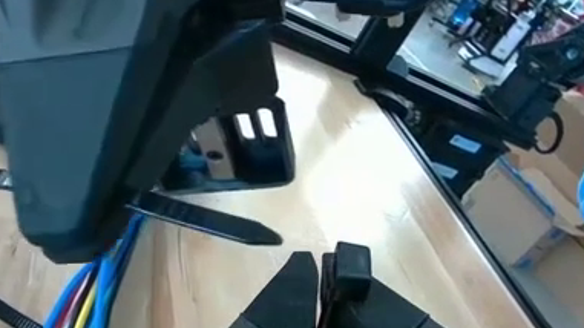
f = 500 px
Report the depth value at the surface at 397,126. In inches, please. around 18.8 in
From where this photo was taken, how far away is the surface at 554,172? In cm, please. around 233.3 cm
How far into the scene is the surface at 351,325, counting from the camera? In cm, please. around 7.4 cm
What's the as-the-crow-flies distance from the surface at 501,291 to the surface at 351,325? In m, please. around 0.282 m
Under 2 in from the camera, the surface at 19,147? no
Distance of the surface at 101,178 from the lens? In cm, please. around 8.7 cm
